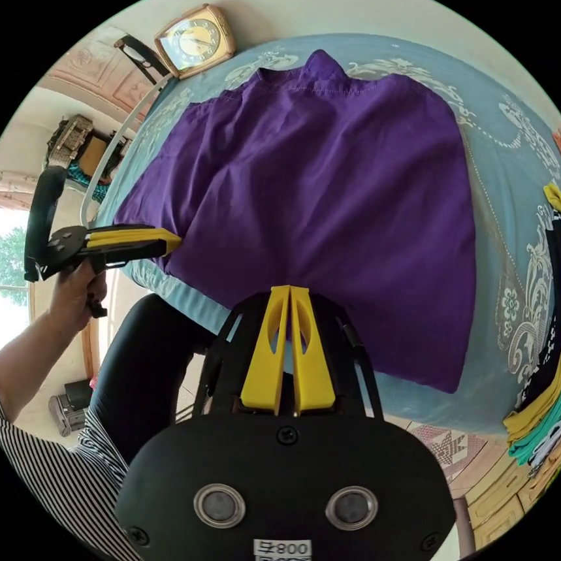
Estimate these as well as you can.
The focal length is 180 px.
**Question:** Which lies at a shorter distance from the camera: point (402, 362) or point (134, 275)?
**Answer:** Point (402, 362).

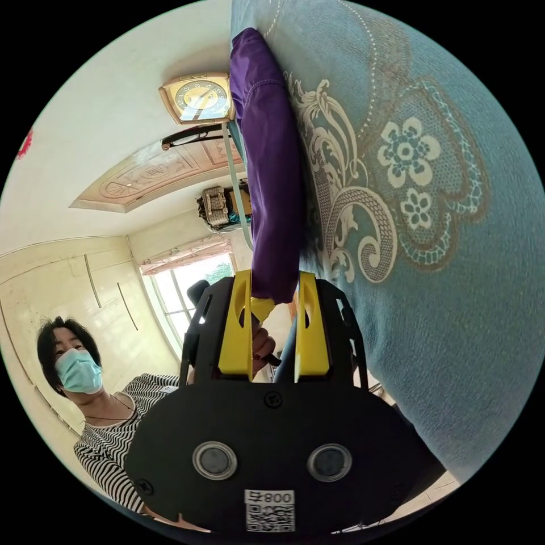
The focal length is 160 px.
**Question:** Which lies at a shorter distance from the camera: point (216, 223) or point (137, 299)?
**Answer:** Point (216, 223).

